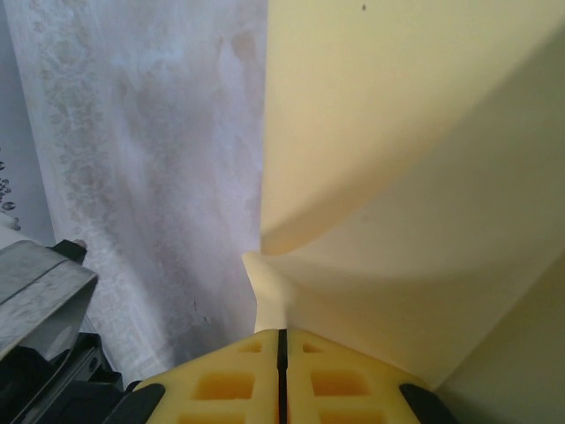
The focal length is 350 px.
Of the surface at (180, 80) and the surface at (107, 159), the camera is closer to the surface at (180, 80).
The camera depth at the surface at (468, 253) is 5.5 cm.
The segment joining the surface at (362, 68) and the surface at (215, 147) has a length of 5.7 cm.
From the look of it, the surface at (139, 318) is 22.5 cm from the camera.
Measured from the camera, the surface at (17, 358) is 8.7 cm away.
Of the surface at (362, 68) and the surface at (215, 147), the more remote from the camera is the surface at (215, 147).
